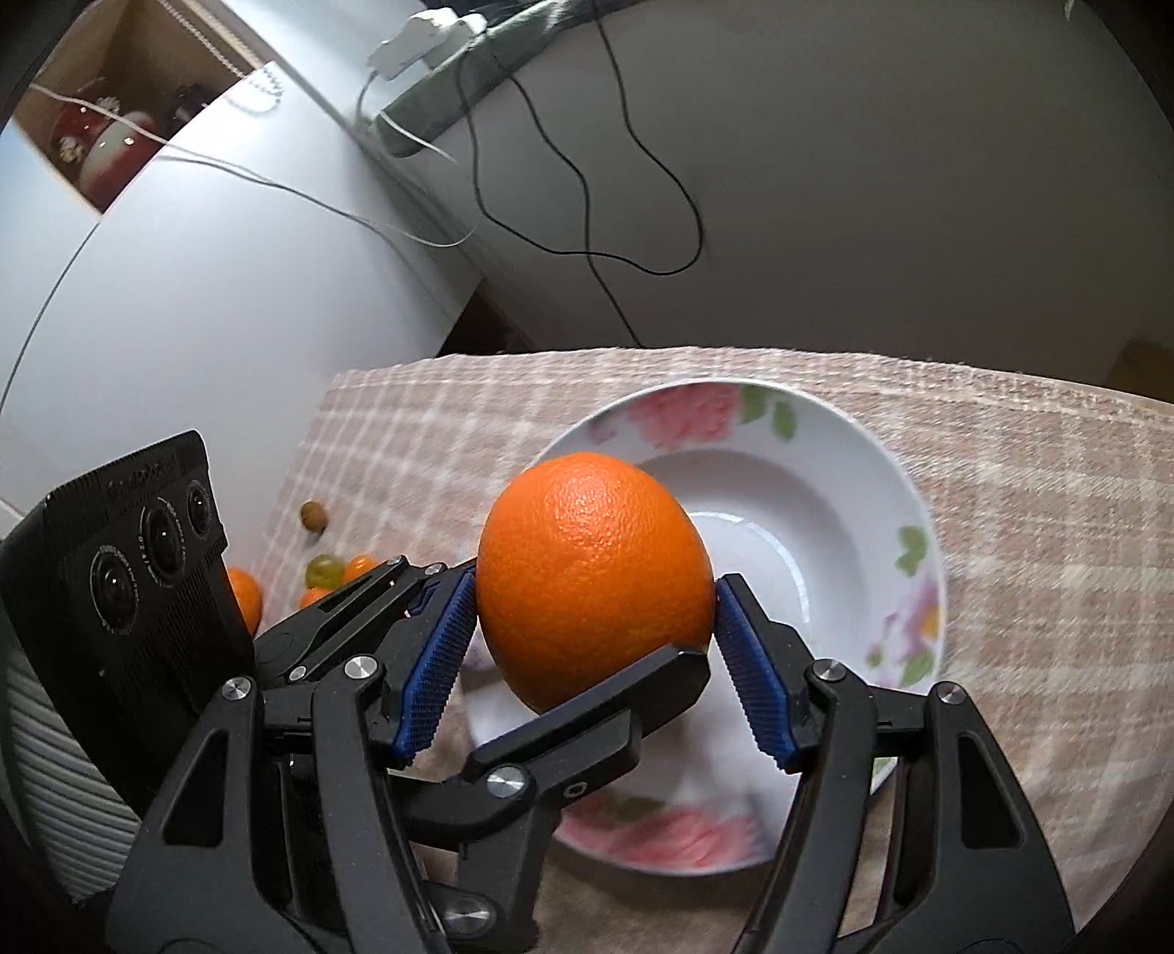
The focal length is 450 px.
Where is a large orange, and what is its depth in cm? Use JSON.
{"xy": [593, 568], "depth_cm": 9.4}
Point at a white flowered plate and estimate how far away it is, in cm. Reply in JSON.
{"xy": [797, 501], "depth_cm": 15.0}
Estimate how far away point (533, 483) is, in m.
0.112
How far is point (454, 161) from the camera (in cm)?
45.0
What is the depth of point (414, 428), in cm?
32.5
